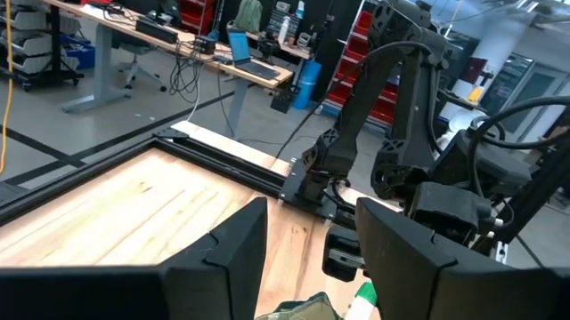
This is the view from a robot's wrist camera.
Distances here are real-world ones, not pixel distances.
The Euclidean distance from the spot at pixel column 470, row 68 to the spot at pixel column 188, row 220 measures 4.16 meters.
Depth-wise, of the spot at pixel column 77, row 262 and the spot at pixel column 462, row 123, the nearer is the spot at pixel column 77, row 262.
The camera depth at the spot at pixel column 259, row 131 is 3.12 meters.
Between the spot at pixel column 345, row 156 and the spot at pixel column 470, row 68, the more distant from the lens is the spot at pixel column 470, row 68.
